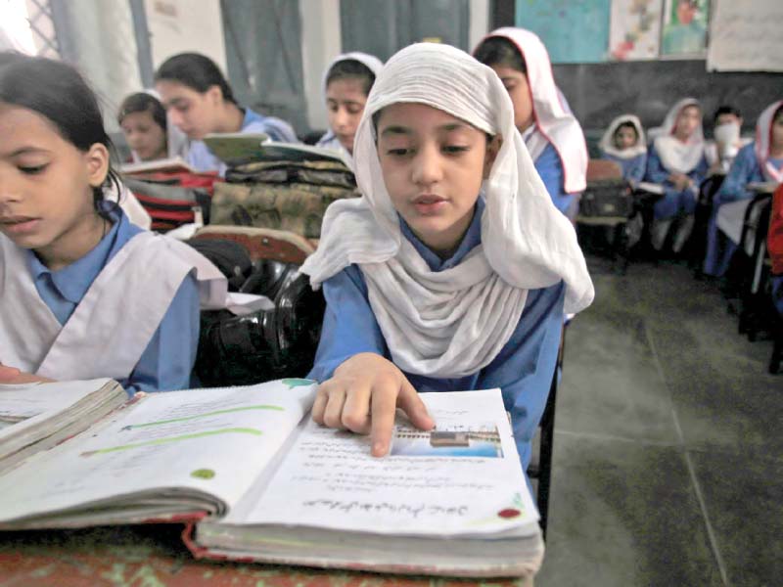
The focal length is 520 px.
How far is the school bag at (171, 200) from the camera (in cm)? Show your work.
Edges: (124, 183), (211, 191)
Actual span ≈ 27.5 cm
Span in pixels = √((211 - 124)² + (191 - 183)²) = 87 px
Depth = focal length × actual span / span in pixels = 520 × 27.5 / 87 = 164.4 cm
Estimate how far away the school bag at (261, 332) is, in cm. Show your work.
Edges: (200, 328), (321, 328)
Actual span ≈ 22.2 cm
Span in pixels = 321 - 200 = 121 px
Depth = focal length × actual span / span in pixels = 520 × 22.2 / 121 = 95.4 cm
